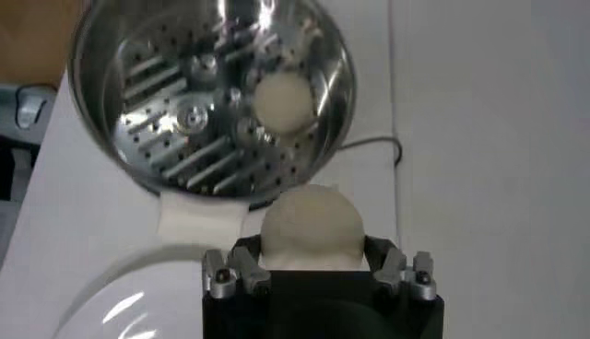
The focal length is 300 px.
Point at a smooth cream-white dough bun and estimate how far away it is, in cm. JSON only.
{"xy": [283, 99], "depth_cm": 35.9}
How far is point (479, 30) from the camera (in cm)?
74.7
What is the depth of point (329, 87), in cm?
38.1
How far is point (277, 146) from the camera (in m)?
0.390
